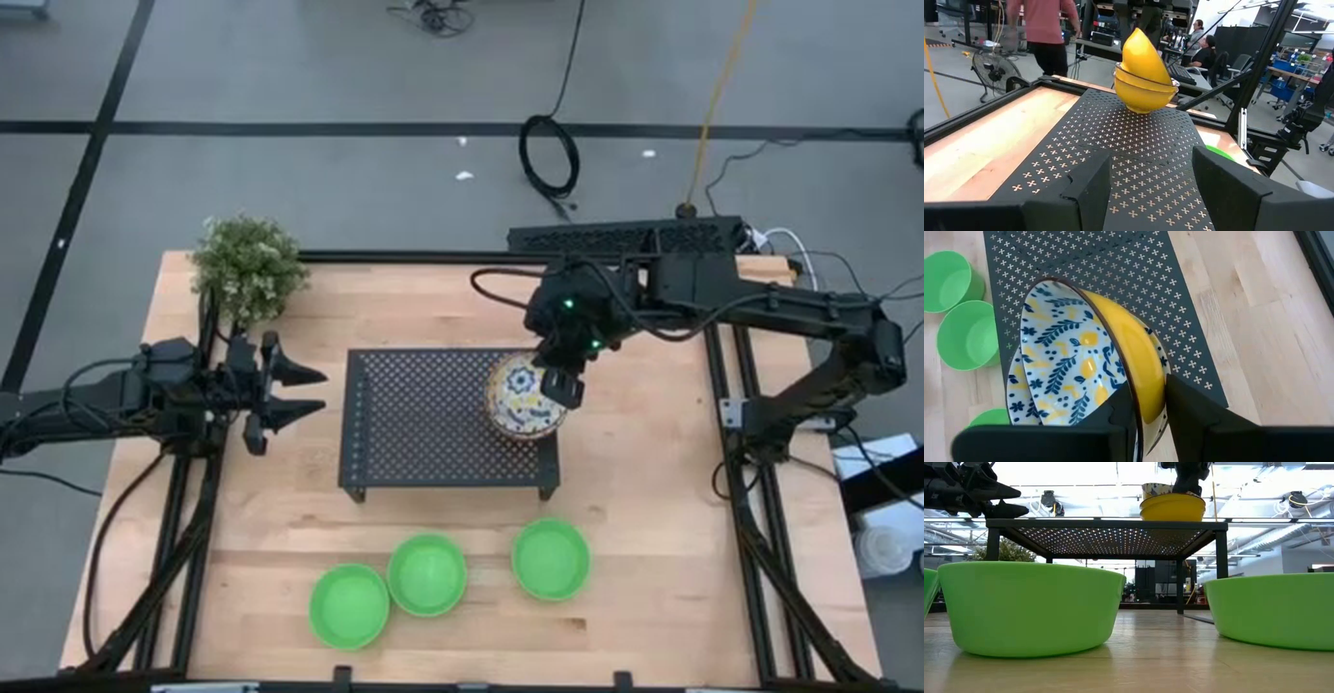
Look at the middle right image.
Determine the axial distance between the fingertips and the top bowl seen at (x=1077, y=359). 5.1 centimeters in the pointing direction.
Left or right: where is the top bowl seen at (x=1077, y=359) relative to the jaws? Left, as far as I can tell.
